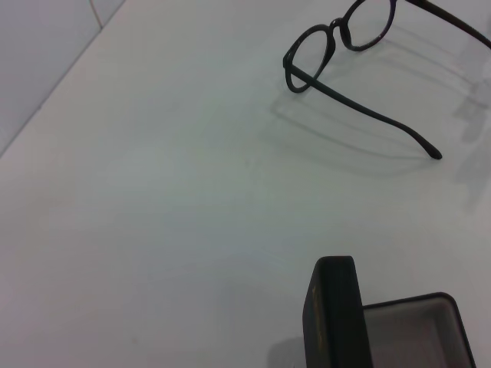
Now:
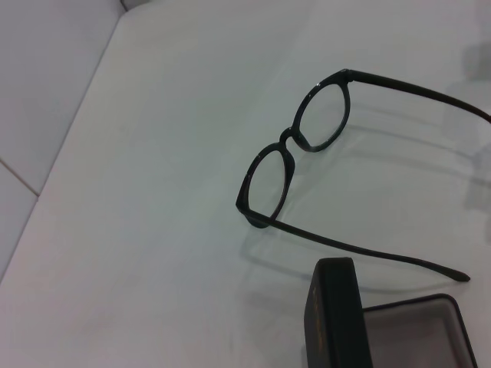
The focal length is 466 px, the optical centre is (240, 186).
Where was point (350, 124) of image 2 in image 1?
[386, 38]
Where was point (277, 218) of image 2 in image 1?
[306, 91]
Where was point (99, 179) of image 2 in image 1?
[159, 28]
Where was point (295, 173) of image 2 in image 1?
[331, 60]
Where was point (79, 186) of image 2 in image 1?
[140, 30]
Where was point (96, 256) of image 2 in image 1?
[147, 83]
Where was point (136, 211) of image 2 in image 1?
[187, 59]
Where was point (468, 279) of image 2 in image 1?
[440, 157]
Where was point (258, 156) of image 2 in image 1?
[311, 28]
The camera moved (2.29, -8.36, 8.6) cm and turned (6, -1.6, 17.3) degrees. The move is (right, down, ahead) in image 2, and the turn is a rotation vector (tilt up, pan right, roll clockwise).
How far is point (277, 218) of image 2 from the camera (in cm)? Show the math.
In image 1: (306, 91)
Lens distortion: small
With the camera's turn undone = (306, 91) rotated by (-6, 1.6, -17.3) degrees = (294, 123)
Disparity in y = 123 − 218 = -95 px
Pixels from centre = 123 − 186 = -63 px
Depth = (focal length × move down − pixels from centre × move ahead) / disparity = (466 × (-8.36) − (-63) × 8.6) / (-95) = (-3895.76 − (-541.8)) / (-95) = -3353.96 / (-95) = 35.3 cm
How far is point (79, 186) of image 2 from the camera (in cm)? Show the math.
In image 1: (140, 30)
Lens distortion: small
With the camera's turn undone = (140, 30) rotated by (-6, 1.6, -17.3) degrees = (122, 116)
Disparity in y = 116 − 186 = -70 px
Pixels from centre = 116 − 186 = -70 px
Depth = (focal length × move down − pixels from centre × move ahead) / disparity = (466 × (-8.36) − (-70) × 8.6) / (-70) = (-3895.76 − (-602)) / (-70) = -3293.76 / (-70) = 47.1 cm
